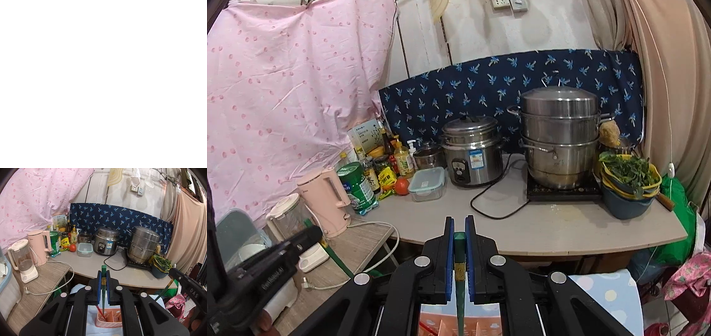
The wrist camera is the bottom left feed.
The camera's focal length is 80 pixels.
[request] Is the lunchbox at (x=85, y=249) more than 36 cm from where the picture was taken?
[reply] yes
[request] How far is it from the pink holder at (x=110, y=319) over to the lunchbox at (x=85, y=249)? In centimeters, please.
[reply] 60.3
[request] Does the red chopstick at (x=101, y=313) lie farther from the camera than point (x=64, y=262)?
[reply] no
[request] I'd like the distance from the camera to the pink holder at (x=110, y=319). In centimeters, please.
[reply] 26.4
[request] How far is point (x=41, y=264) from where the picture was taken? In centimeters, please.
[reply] 46.1
